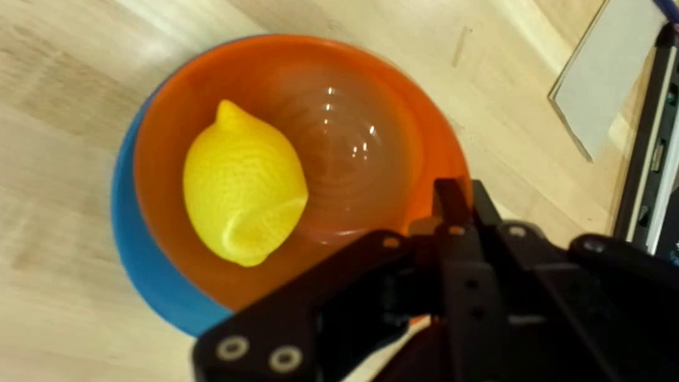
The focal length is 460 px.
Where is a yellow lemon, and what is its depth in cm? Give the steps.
Position in the image: (245, 186)
Edge pixels: (203, 243), (280, 131)
Size in pixels = sqrt((280 - 203)^2 + (243 - 131)^2) = 136 px
Real size: about 4.8 cm
Depth = focal length * real size / size in pixels = 460 * 4.8 / 136 = 16.2 cm
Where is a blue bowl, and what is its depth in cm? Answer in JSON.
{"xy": [146, 260], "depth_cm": 16.4}
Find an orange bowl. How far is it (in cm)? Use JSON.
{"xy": [336, 71], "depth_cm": 17.1}
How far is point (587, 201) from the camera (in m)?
0.39
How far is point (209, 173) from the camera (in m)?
0.16
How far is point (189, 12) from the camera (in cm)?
19.1
